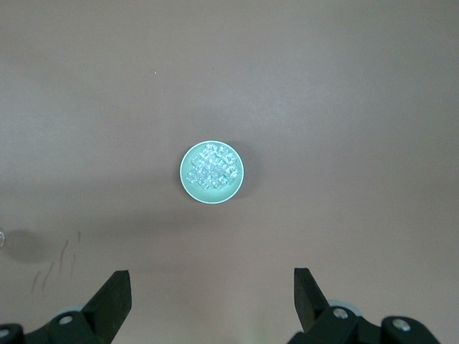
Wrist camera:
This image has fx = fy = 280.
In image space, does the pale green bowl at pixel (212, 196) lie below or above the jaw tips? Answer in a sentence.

In the image, the pale green bowl at pixel (212, 196) is above the jaw tips.

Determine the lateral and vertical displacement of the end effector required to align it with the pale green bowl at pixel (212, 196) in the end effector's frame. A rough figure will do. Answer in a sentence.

In the end effector's frame, pointing the fingers straight at the pale green bowl at pixel (212, 196) calls for a shift of 26 millimeters to the left and 43 millimeters down.

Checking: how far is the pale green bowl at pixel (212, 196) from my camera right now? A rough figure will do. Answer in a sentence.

The camera is separated from the pale green bowl at pixel (212, 196) by 609 millimeters.

